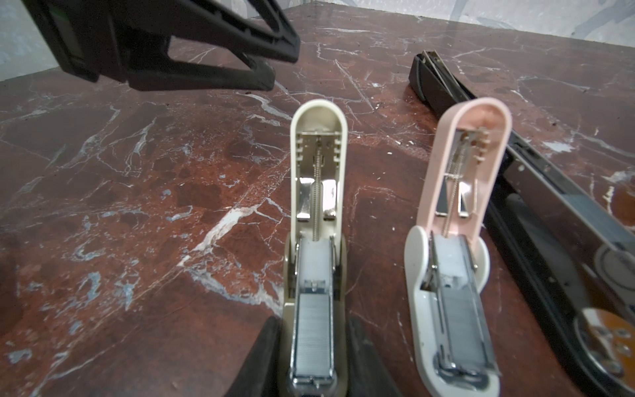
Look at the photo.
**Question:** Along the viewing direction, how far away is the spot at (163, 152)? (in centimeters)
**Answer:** About 18 cm

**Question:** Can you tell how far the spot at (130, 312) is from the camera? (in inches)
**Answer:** About 4 in

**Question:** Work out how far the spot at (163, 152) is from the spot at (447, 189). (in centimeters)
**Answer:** About 20 cm

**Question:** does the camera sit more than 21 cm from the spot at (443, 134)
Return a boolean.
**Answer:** False

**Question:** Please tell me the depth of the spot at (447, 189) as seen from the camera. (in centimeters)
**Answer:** About 10 cm

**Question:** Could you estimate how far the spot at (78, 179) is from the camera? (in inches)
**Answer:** About 7 in

